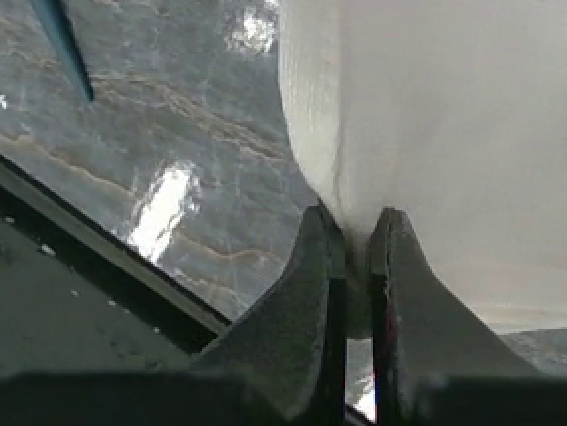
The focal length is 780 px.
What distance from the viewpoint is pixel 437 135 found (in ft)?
0.644

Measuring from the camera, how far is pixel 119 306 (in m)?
0.287

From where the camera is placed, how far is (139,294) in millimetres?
283

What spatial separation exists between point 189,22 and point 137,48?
2.1 cm

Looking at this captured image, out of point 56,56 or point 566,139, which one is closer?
point 566,139

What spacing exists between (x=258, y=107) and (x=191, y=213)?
46mm

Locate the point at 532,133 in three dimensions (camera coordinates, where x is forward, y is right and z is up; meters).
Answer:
(0.190, 0.063, 0.020)

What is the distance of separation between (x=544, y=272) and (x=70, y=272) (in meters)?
0.167

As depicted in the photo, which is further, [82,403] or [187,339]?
[187,339]

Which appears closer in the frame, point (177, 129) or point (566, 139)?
point (566, 139)

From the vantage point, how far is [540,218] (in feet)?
0.655

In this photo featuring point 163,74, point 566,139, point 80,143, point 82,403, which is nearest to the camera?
point 82,403

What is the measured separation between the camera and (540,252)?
0.672 ft

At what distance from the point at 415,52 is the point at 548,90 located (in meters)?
0.035

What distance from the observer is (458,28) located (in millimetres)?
187

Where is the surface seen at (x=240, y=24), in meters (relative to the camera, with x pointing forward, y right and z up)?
(0.219, -0.012, 0.054)

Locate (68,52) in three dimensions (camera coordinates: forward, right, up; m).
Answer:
(0.244, -0.066, 0.050)

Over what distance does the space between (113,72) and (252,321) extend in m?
0.166

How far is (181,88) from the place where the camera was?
0.236m

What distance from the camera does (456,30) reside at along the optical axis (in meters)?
0.187

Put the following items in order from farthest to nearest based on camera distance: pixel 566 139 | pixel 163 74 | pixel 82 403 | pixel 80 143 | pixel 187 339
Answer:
1. pixel 187 339
2. pixel 80 143
3. pixel 163 74
4. pixel 566 139
5. pixel 82 403

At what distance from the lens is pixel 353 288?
4.23 inches

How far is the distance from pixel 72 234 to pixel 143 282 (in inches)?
1.19
